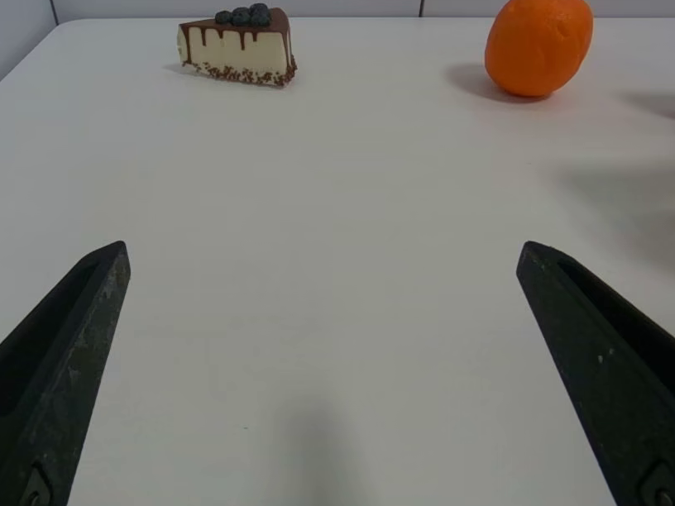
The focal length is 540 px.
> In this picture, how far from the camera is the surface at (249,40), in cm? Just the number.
42.4
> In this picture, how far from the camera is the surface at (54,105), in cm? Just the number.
39.8
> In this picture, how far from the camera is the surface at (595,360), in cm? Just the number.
9.8
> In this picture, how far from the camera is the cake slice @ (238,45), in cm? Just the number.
42.8
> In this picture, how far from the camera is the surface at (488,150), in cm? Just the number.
37.1
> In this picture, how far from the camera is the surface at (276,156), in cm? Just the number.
34.9
